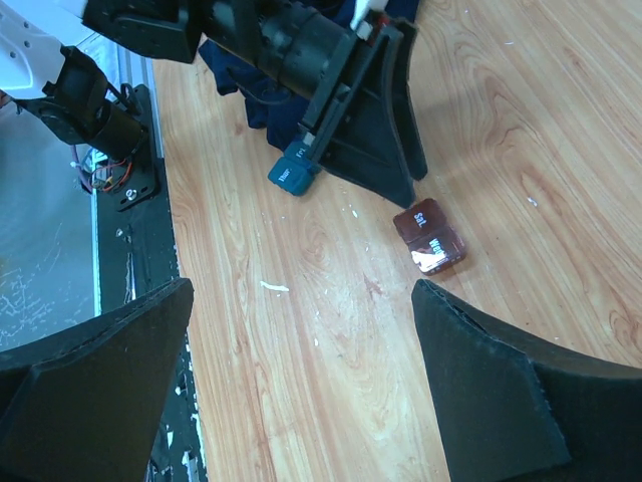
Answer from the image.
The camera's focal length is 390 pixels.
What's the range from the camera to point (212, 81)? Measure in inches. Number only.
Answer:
20.7
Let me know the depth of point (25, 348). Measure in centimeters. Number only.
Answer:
8.4
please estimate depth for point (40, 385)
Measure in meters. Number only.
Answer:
0.070
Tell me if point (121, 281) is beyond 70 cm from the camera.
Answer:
No.
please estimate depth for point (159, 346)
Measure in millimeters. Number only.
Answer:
121
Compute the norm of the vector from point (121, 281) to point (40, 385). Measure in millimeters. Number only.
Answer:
440
